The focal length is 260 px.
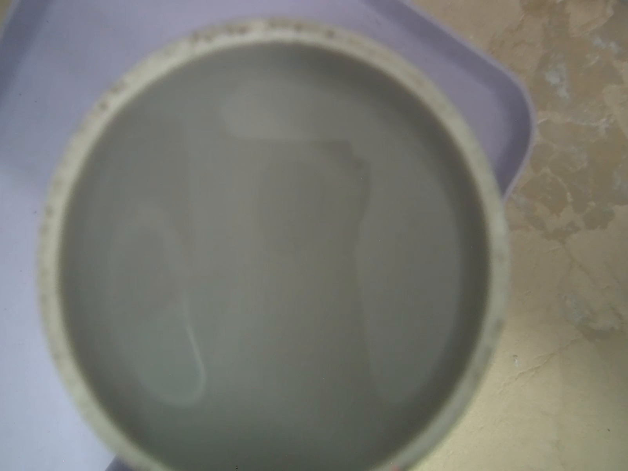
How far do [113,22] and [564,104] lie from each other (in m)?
0.264

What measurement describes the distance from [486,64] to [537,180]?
0.238 feet

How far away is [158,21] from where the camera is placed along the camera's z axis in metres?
0.139

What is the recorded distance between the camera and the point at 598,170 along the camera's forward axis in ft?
0.573

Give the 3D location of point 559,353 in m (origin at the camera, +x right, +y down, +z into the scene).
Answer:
(0.154, 0.070, 0.180)

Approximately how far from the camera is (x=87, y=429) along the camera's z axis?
0.149 meters

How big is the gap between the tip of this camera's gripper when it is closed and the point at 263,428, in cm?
3.1

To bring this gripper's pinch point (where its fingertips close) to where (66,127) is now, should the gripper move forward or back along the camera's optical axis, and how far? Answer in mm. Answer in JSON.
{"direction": "forward", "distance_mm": 42}

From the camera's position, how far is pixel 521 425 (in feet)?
0.591

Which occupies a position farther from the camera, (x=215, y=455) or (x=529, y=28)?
(x=529, y=28)

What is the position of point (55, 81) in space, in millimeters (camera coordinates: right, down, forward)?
(-142, -79, 135)

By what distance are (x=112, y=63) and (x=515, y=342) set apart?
284mm

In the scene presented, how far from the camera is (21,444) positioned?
145 millimetres

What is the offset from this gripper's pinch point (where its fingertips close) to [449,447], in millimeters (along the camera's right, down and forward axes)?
(93, 76, 81)

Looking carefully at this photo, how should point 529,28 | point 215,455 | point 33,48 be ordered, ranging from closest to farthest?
point 215,455, point 33,48, point 529,28

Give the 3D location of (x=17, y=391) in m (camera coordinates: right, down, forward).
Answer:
(-0.172, 0.085, 0.143)

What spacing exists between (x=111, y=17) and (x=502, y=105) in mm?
224

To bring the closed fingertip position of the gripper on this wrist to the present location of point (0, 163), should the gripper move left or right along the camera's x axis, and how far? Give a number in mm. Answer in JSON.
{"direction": "left", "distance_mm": 166}

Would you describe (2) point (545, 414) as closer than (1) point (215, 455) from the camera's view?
No

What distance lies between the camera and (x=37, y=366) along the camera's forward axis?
14.3 cm

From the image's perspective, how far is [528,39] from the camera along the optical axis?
16.5 centimetres

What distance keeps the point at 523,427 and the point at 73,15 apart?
0.351m

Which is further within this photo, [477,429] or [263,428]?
[477,429]

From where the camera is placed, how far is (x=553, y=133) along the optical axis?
6.69 inches

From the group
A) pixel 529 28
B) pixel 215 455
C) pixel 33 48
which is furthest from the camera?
pixel 529 28

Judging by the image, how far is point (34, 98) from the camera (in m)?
0.134

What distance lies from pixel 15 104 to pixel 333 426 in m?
0.212
